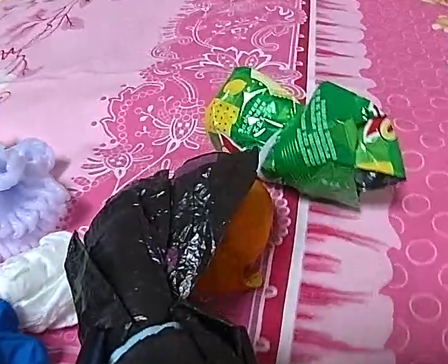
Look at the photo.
What is the depth value of the spot at pixel (23, 233)?
(1) 0.194 m
(2) 0.090 m
=> 1
Using depth, how far is the spot at pixel (195, 342) from the spot at pixel (23, 233)?
(1) 0.132 m
(2) 0.274 m
=> 1
What is the distance between the camera and the spot at pixel (26, 353)?
(1) 0.087 m
(2) 0.147 m
=> 2
what depth is the spot at pixel (55, 318) at
(1) 0.163 m
(2) 0.570 m
(3) 1.066 m
(4) 0.305 m
=> 1
Is the camera closer to the spot at pixel (402, 133) than to the spot at pixel (346, 77)?
(1) No
(2) Yes
=> 2
What's the straight distance from the spot at pixel (55, 318) over to the spot at pixel (434, 134)?
(1) 0.110 m
(2) 0.233 m
(3) 1.042 m
(4) 0.493 m
=> 2
